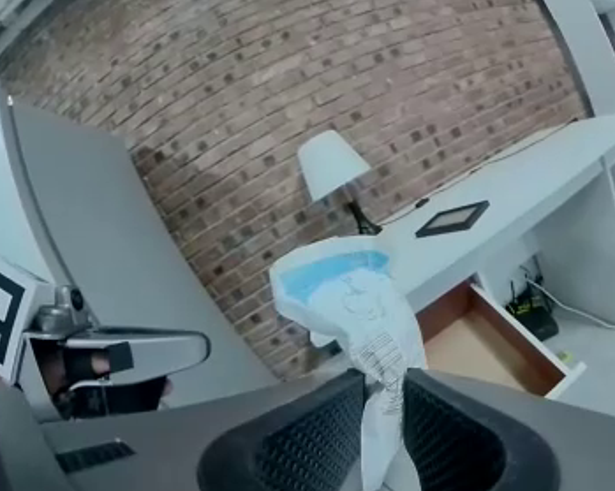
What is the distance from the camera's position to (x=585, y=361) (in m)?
0.55

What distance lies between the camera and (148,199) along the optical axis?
91.4cm

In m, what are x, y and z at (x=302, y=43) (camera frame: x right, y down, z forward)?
(-0.064, -0.755, 0.883)

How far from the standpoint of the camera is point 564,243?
0.67 m

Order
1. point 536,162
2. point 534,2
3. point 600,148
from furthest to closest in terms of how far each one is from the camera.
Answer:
point 534,2 → point 536,162 → point 600,148

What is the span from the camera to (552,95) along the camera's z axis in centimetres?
85.0

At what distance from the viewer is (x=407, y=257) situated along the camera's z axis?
0.52m

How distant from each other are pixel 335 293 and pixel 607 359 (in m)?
1.09

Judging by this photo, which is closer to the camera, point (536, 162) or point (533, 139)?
point (536, 162)

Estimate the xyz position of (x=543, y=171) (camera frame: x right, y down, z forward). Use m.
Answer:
(0.554, -0.183, 0.460)

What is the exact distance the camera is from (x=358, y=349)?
0.10 m

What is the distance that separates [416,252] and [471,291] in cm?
15.7

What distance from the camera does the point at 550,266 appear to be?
791mm

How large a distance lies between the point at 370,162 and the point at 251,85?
527mm

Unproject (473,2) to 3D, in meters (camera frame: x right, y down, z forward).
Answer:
(0.677, -1.161, 0.805)

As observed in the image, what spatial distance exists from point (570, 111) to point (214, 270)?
6.126 feet

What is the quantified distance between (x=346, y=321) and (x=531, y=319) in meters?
1.21

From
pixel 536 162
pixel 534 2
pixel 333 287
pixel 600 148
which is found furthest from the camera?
pixel 534 2

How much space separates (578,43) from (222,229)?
6.212ft

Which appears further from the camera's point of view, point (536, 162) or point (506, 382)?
point (536, 162)

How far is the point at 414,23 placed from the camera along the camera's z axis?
84.7cm

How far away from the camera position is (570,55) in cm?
79.4

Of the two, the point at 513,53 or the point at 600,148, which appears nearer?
the point at 600,148
